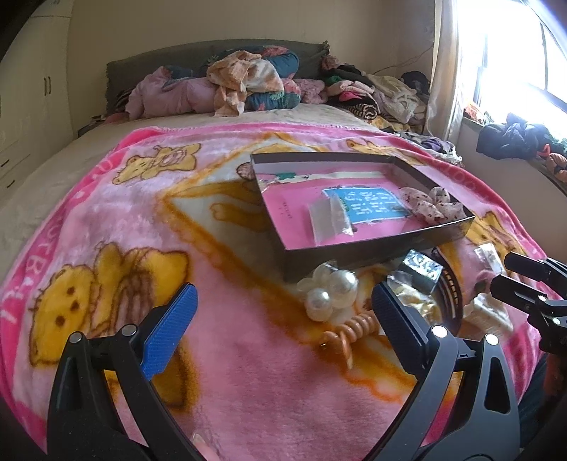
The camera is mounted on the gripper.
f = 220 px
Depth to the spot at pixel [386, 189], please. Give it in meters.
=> 0.346 m.
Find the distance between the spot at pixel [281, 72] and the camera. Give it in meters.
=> 1.103 m.
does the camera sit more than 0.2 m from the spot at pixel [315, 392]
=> No.
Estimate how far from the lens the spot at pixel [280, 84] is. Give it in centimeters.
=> 100.5 cm.
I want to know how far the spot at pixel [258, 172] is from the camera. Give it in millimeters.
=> 356 mm.
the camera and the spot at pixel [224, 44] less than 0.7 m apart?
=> No.
